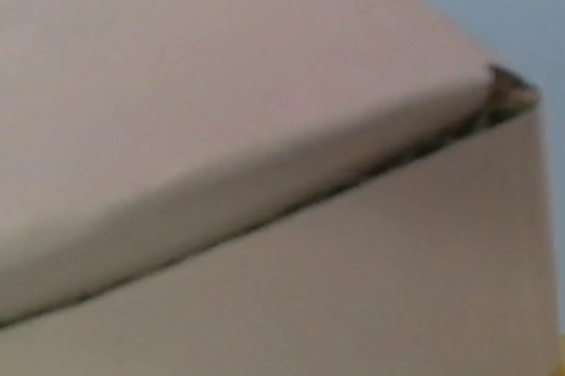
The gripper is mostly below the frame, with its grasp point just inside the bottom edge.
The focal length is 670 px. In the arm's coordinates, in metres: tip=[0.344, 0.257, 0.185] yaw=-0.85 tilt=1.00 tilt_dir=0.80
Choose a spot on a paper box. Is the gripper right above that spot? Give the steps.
Paper box: at (171, 237)
Spot straight below the gripper: (342, 368)
Error right in the image: about -0.005 m
Error up in the image: about 0.000 m
Image right, in the arm's axes = (cos(yaw), sin(yaw)) = (cos(-0.85), sin(-0.85)) = (0.660, -0.751)
Image up, in the arm's axes = (-sin(yaw), cos(yaw)) = (0.751, 0.660)
Move = error right * image right + error up * image up = -0.005 * (0.660, -0.751) + 0.000 * (0.751, 0.660) = (-0.003, 0.004) m
Target = tip + move = (0.344, 0.257) + (-0.003, 0.004) = (0.341, 0.261) m
Length of the move = sqrt((-0.003)^2 + 0.004^2) = 0.005 m
Lined up (within 0.02 m)? 0.005 < 0.02, so yes
